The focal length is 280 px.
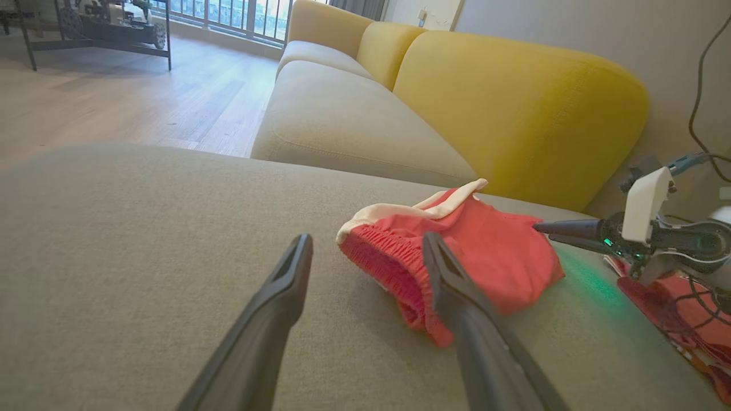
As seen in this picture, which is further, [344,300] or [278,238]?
[278,238]

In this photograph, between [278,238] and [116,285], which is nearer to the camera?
[116,285]

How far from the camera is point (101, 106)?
1189mm

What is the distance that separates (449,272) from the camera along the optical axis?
85mm

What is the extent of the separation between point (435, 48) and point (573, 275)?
3.808 feet

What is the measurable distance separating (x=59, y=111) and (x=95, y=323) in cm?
149.1

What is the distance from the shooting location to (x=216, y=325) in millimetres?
177

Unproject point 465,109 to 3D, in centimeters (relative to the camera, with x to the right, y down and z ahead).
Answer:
(32.5, -35.4, 90.4)

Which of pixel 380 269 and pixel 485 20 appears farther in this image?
pixel 485 20

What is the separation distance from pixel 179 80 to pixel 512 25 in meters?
1.93

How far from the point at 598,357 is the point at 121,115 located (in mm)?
1678

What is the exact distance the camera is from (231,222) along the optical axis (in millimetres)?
257

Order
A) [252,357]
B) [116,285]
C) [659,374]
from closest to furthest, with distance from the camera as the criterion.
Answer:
[252,357]
[116,285]
[659,374]

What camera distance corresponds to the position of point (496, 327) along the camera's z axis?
0.07m

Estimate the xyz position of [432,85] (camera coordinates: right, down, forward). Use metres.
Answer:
(0.274, -0.551, 1.152)

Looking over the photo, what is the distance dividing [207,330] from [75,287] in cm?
9.2

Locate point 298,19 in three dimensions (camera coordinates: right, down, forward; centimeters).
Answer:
(-59.6, -177.3, 244.0)

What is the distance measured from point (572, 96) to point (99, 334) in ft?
2.71

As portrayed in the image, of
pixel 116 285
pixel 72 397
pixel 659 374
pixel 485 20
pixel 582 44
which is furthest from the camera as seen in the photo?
pixel 485 20

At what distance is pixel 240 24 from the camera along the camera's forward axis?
3.23 metres

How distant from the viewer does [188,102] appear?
1.49 m

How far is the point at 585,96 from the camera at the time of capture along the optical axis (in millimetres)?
594

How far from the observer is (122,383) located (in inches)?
5.50
